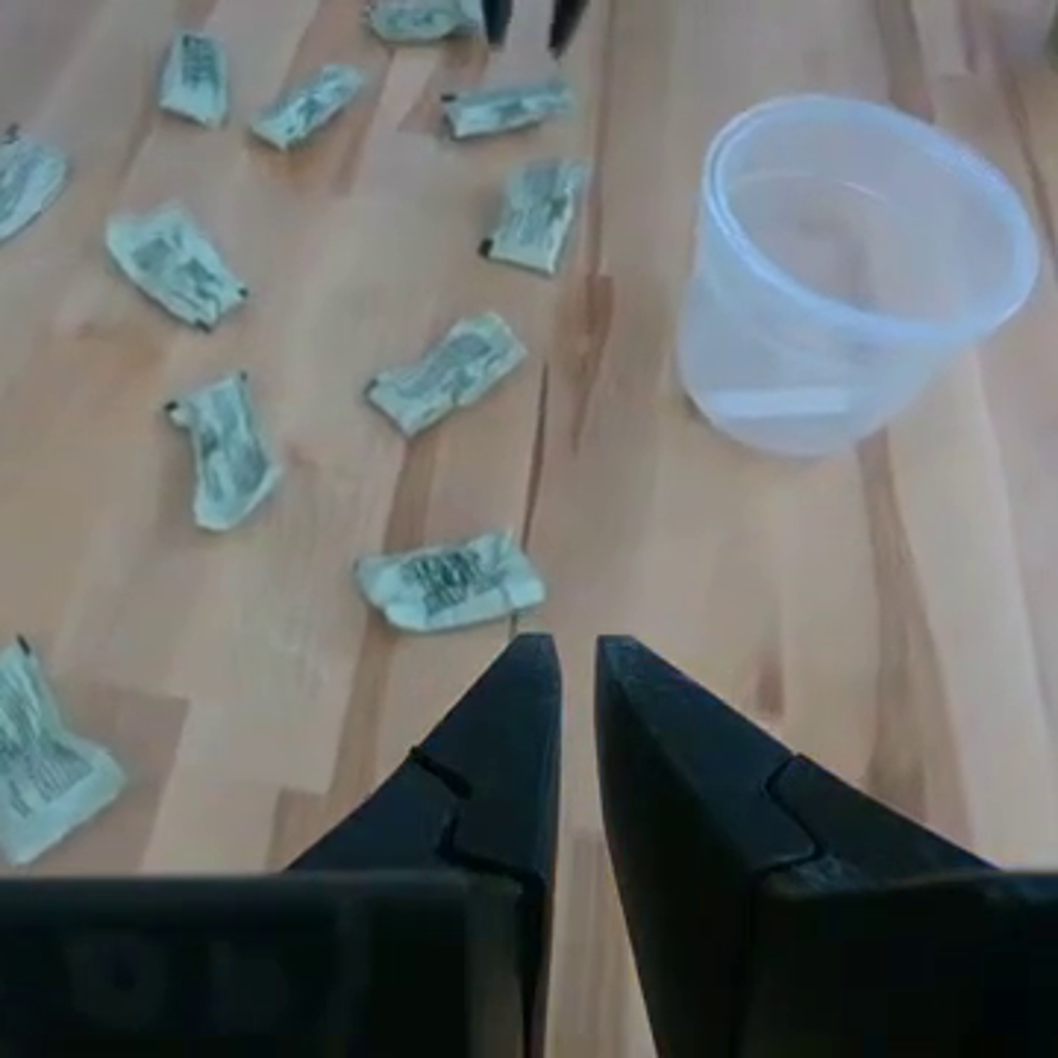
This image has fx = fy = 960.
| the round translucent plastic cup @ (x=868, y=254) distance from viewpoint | 348 mm |
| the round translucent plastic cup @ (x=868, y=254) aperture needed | 92 mm |
